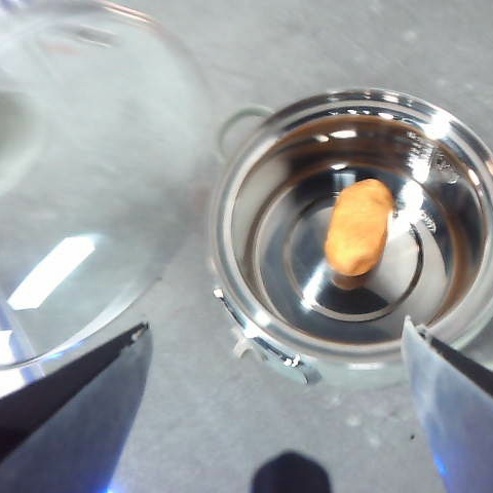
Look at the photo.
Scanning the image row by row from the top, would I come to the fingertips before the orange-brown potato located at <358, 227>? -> No
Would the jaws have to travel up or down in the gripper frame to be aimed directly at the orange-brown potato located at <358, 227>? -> Down
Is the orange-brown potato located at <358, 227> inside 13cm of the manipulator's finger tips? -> No
